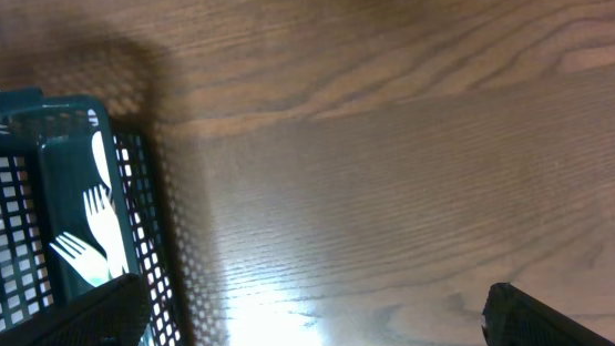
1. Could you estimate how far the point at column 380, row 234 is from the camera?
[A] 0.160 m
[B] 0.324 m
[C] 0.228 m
[B] 0.324 m
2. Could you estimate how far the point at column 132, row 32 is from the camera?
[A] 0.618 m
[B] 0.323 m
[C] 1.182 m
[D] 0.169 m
[B] 0.323 m
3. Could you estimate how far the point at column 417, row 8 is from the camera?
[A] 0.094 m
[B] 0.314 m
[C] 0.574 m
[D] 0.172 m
[B] 0.314 m
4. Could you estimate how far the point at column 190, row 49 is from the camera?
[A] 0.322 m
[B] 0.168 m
[A] 0.322 m
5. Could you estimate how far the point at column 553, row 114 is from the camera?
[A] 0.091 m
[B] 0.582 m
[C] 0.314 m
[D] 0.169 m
[C] 0.314 m
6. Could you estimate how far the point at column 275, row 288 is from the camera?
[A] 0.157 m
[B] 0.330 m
[B] 0.330 m
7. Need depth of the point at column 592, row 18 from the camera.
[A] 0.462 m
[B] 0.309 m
[B] 0.309 m
